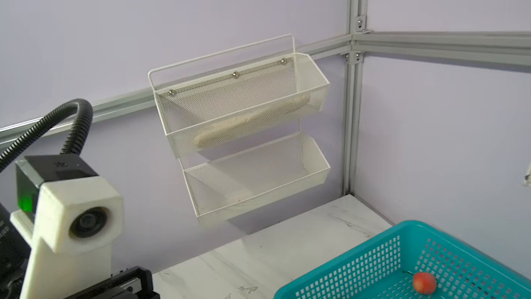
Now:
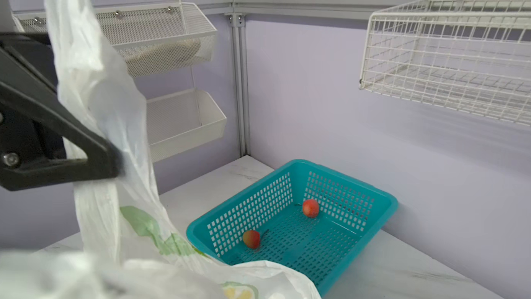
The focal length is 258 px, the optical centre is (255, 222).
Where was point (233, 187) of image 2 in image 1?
[329, 234]
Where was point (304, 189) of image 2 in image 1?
[417, 257]
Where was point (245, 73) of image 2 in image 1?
[358, 110]
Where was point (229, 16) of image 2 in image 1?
[346, 54]
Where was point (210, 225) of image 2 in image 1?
[298, 293]
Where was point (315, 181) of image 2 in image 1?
[435, 252]
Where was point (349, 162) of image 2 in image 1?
[490, 234]
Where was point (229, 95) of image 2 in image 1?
[337, 133]
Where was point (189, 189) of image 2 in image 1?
[283, 230]
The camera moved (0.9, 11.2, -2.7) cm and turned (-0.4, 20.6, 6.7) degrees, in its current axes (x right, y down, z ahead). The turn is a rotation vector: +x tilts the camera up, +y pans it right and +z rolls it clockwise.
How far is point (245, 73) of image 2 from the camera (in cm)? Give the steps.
Same point in image 1: (358, 110)
Lens distortion: small, but non-square pixels can throw off triangulation
Depth ~ 77.2 cm
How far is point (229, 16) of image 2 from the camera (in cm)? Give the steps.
Same point in image 1: (346, 54)
Lens distortion: small, but non-square pixels can throw off triangulation
Depth ~ 68.8 cm
